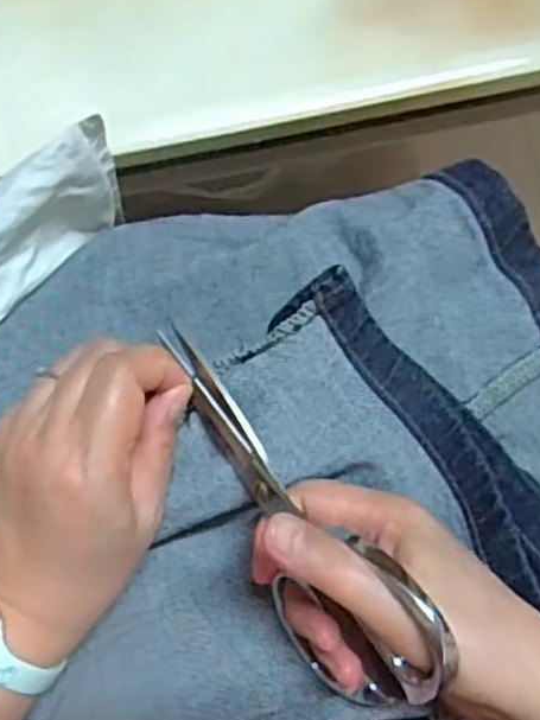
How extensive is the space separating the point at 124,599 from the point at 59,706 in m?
0.058

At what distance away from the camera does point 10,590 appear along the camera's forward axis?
12.25 inches

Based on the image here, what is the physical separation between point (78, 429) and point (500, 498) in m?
0.185

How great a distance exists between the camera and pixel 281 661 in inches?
13.79

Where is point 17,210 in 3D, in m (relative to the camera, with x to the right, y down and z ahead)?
(-0.118, -0.068, 0.373)

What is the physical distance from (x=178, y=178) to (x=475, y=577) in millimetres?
386

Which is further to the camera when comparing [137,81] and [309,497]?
[137,81]

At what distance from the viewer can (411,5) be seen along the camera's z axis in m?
0.538

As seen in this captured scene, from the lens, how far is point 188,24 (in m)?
0.534

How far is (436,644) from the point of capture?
0.914ft

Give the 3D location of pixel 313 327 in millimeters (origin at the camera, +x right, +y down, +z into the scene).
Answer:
(17, -11, 346)

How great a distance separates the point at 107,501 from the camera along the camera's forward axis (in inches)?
11.67

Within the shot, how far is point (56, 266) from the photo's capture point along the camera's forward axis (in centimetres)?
41.2

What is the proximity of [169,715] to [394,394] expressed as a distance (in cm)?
17.4

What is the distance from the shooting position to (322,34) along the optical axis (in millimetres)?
535

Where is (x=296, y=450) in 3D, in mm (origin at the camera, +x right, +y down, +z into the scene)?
(11, 41, 348)

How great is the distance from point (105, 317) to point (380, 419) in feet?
0.523

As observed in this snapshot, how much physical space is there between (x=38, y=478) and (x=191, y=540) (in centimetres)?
10.0

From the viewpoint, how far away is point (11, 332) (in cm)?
39.3

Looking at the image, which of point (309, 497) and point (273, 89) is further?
point (273, 89)
